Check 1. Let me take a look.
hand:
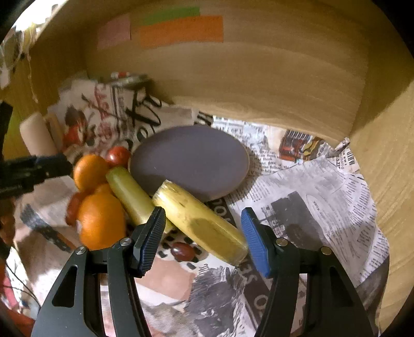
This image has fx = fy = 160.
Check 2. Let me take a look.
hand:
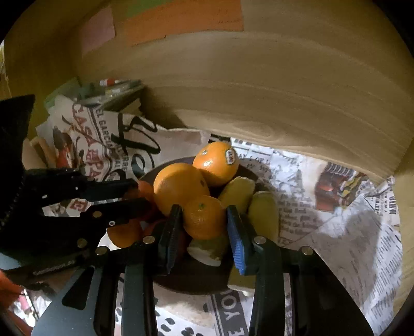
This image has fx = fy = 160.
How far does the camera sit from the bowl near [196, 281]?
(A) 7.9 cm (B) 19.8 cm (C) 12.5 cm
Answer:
(C) 12.5 cm
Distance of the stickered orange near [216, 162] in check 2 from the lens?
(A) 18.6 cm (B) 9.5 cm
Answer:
(A) 18.6 cm
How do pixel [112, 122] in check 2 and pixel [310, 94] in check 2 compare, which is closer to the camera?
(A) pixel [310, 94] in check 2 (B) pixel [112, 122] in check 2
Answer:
(A) pixel [310, 94] in check 2
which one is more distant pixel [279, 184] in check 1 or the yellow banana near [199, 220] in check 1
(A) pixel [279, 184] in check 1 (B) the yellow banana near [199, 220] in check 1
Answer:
(A) pixel [279, 184] in check 1
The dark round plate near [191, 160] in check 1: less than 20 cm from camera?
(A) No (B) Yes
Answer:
(A) No
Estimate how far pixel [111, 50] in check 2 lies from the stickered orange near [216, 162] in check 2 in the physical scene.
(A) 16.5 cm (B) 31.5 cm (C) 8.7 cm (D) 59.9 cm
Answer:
(B) 31.5 cm
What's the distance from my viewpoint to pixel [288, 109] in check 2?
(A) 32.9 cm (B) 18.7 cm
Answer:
(B) 18.7 cm
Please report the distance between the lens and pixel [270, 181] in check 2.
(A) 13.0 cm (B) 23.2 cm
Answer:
(B) 23.2 cm
